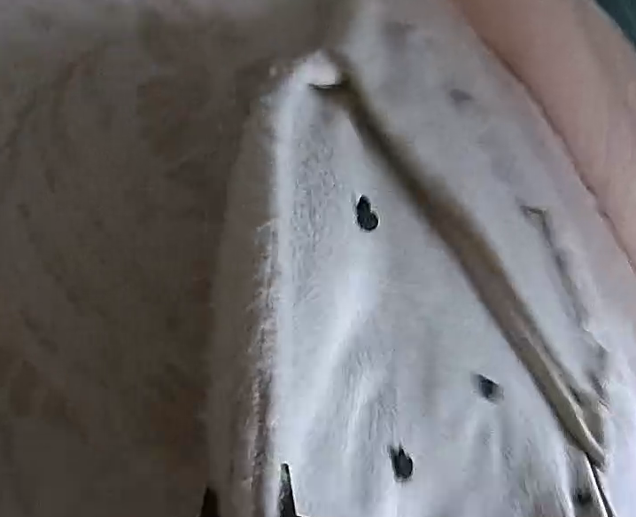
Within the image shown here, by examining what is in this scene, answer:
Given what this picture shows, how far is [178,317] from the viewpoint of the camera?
7.32 inches

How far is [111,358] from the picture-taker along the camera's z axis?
16.0cm

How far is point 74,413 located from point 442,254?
281 mm

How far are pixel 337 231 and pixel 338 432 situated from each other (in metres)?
0.102

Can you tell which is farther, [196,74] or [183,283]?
[196,74]

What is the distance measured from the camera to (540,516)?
1.149 ft

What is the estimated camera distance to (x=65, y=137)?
0.581 ft

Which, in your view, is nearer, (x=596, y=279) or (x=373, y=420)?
(x=373, y=420)

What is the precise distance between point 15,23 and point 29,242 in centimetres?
9.6

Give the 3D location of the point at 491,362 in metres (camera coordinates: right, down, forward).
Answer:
(0.124, 0.070, 0.371)

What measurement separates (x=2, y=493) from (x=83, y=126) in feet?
0.428

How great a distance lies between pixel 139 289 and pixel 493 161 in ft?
1.525

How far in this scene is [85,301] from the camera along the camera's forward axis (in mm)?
161

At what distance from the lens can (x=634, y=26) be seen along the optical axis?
146.7 cm

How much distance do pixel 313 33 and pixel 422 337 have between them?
214 mm

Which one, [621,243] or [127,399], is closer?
[127,399]

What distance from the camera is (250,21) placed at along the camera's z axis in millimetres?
303

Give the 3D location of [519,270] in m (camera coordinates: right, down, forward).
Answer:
(0.175, 0.006, 0.453)

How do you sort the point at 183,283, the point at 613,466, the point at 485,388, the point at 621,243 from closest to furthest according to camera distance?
the point at 183,283
the point at 485,388
the point at 613,466
the point at 621,243

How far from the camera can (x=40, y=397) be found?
13.7cm

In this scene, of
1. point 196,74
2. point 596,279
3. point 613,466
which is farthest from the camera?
point 596,279

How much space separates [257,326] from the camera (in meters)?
0.138

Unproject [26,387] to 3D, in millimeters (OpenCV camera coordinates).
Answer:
(-82, 35, 135)
